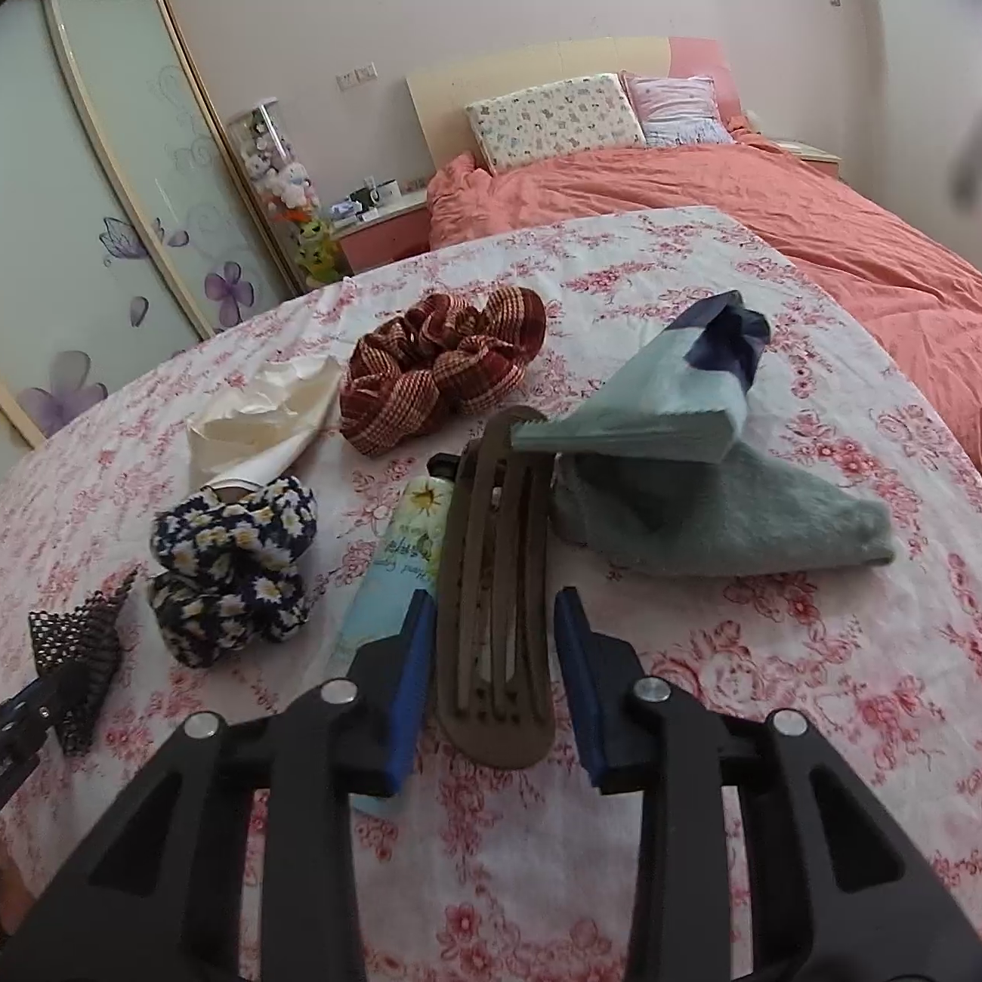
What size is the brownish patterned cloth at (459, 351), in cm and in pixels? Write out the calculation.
Physical size ~ 9.4 cm
Edges: (340, 398), (545, 319)
Size in the image = sqrt((545 - 340)**2 + (398 - 319)**2) = 220 px
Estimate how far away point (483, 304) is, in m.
0.26
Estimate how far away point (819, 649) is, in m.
0.10
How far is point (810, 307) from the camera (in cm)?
19.5
